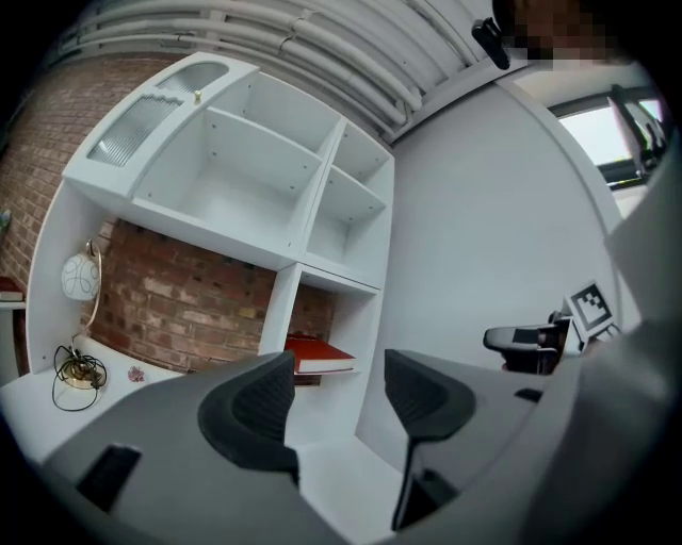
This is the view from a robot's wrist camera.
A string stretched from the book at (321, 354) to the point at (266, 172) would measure 24.8 inches.
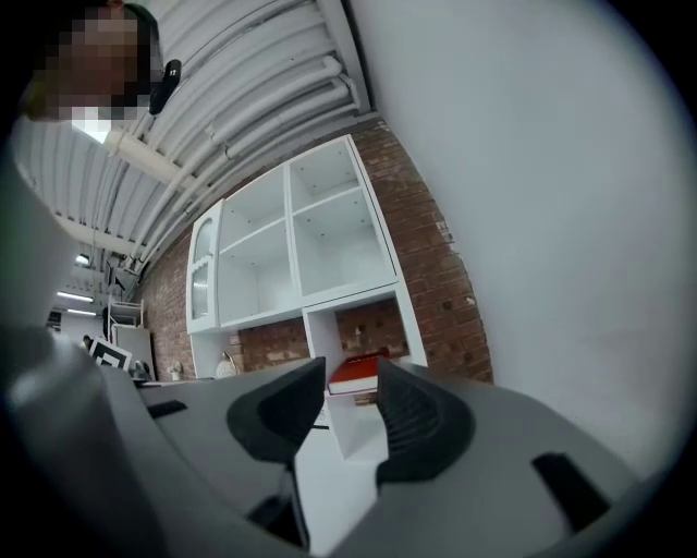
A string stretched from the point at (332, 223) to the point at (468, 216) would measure 20.9 inches.
